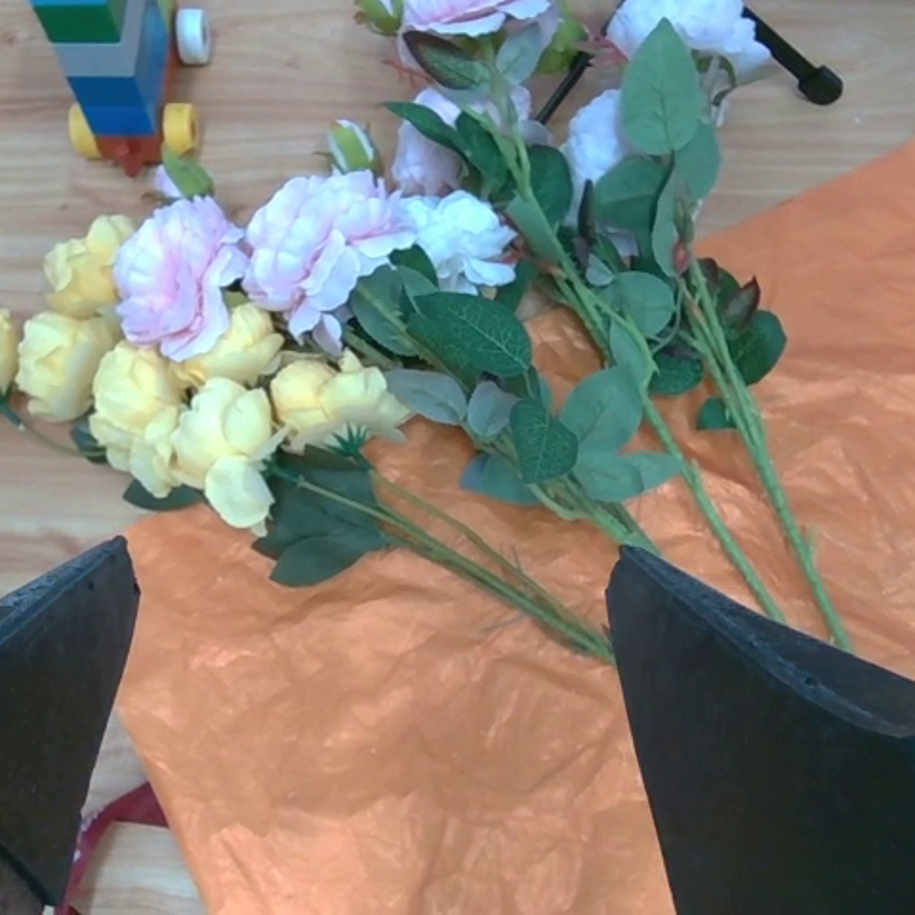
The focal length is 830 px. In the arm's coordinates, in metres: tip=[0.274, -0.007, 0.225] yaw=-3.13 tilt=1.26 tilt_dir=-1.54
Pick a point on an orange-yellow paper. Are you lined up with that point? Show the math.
Orange-yellow paper: pixel (384, 742)
Spot straight below the gripper: (386, 690)
Error right in the picture ≈ 0.000 m
Error up in the picture ≈ -0.021 m
Picture right, in the arm's axes = (cos(yaw), sin(yaw)) = (cos(-3.13), sin(-3.13)) = (-1.000, -0.012)
Picture up, in the arm's axes = (-sin(yaw), cos(yaw)) = (0.012, -1.000)
Move = error right * picture right + error up * picture up = 0.000 * (-1.000, -0.012) + (-0.021) * (0.012, -1.000) = (0.000, 0.021) m
Target = tip + move = (0.274, -0.007) + (0.000, 0.021) = (0.274, 0.014) m
Length of the move = sqrt(0.000^2 + 0.021^2) = 0.021 m
Lined up (within 0.02 m)? 0.021 >= 0.02, so no
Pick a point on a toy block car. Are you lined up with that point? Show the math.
Toy block car: pixel (113, 115)
Spot straight below the gripper: (386, 690)
Error right in the picture ≈ -0.134 m
Error up in the picture ≈ 0.265 m
Picture right, in the arm's axes = (cos(yaw), sin(yaw)) = (cos(-3.13), sin(-3.13)) = (-1.000, -0.012)
Picture up, in the arm's axes = (-sin(yaw), cos(yaw)) = (0.012, -1.000)
Move = error right * picture right + error up * picture up = -0.134 * (-1.000, -0.012) + 0.265 * (0.012, -1.000) = (0.137, -0.263) m
Target = tip + move = (0.274, -0.007) + (0.137, -0.263) = (0.411, -0.270) m
Length of the move = sqrt(0.137^2 + (-0.263)^2) = 0.297 m
Lined up (within 0.02 m)? 0.297 >= 0.02, so no
